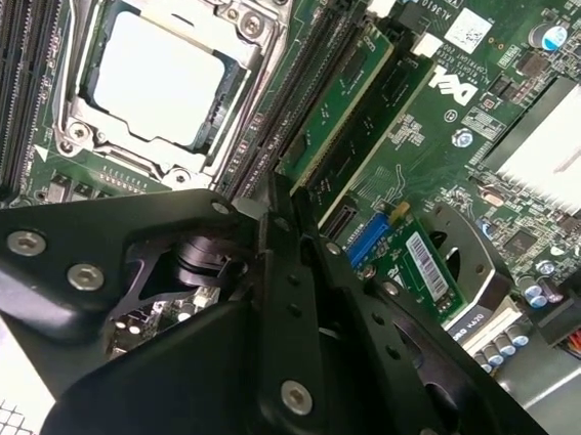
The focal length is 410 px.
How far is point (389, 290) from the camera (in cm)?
12.1
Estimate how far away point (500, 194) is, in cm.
18.2
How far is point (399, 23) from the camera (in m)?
0.132
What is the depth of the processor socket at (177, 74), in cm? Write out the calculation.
Physical size: about 7.5 cm
Edges: (71, 53), (261, 91)
Size in pixels = sqrt((261 - 71)^2 + (91 - 53)^2) = 194 px
Distance from the camera = focal length * physical size / size in pixels = 410 * 7.5 / 194 = 15.9 cm
